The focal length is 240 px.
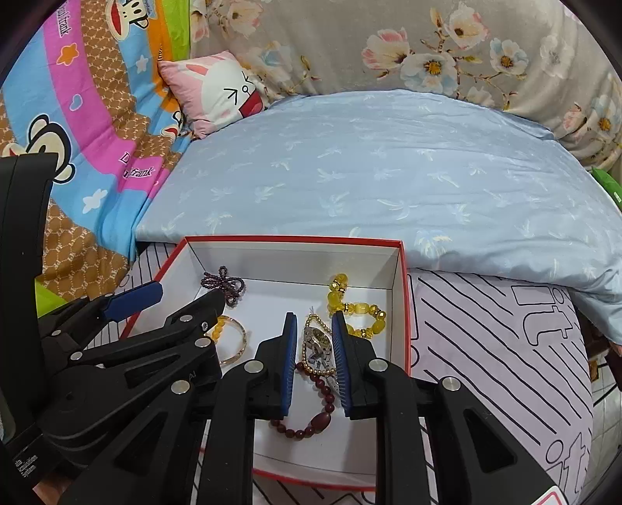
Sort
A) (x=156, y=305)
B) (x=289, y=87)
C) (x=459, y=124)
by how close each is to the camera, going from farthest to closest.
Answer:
(x=289, y=87) > (x=459, y=124) > (x=156, y=305)

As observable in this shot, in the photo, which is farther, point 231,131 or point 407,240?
point 231,131

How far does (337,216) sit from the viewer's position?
10.80 inches

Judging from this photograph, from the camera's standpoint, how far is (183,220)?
31.8cm

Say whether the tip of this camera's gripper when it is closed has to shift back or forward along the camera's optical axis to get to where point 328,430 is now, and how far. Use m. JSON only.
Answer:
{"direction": "forward", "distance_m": 0.022}

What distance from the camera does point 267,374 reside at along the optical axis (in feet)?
0.25

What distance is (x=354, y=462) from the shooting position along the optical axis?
0.13 m

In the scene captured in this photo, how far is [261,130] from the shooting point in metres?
0.57

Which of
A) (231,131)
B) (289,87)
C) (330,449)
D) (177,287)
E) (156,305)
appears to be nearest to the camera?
(330,449)

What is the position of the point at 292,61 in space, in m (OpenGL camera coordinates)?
(-0.078, 0.769, -0.690)

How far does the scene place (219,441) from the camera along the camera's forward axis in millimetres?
44

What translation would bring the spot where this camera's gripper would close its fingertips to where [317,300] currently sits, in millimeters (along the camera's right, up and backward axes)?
(4, -3, -110)

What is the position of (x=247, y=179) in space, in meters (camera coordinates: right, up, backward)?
(-0.107, 0.135, -0.371)

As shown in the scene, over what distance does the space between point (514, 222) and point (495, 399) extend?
0.729 feet

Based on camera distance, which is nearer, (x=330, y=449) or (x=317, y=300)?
(x=330, y=449)

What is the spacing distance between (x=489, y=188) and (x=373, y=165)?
193 mm

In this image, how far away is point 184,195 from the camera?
0.38m

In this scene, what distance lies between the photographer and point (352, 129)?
49.1 centimetres

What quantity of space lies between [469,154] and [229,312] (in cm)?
49.3

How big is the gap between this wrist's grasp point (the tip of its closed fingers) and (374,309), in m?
0.10

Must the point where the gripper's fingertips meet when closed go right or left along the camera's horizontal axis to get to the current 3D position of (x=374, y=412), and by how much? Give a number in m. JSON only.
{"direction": "right", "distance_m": 0.019}

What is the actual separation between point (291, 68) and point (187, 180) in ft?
2.24

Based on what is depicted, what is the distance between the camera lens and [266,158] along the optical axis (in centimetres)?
42.1

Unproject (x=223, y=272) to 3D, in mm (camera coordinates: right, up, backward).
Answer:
(-103, -13, -267)

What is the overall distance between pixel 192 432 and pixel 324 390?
138 millimetres

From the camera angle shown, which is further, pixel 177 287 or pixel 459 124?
pixel 459 124
